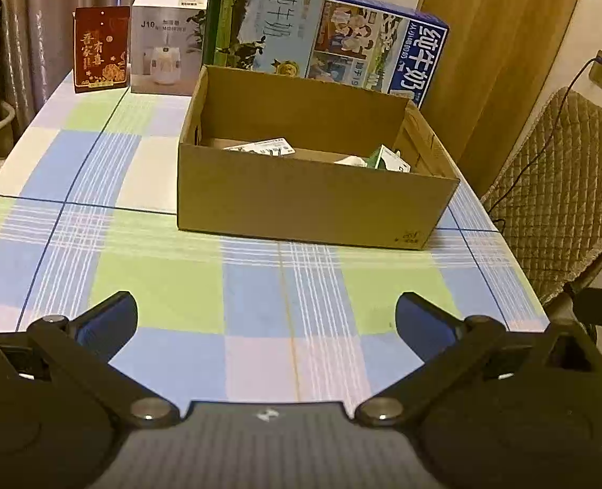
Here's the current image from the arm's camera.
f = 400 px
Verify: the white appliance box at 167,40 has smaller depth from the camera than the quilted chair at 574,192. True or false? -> true
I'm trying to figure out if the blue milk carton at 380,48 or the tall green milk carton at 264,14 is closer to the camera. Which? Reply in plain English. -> Pretty sure it's the tall green milk carton.
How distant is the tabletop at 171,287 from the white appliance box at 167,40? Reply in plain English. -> They're about 455 millimetres apart.
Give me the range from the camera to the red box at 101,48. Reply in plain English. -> It's roughly 588 millimetres from the lens.
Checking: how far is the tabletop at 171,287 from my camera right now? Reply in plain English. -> 418 millimetres from the camera.
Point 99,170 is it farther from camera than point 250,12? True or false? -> false
